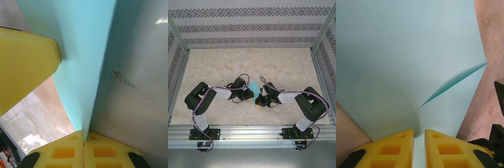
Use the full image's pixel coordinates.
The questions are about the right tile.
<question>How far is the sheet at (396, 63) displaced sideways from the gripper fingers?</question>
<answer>12 millimetres left</answer>
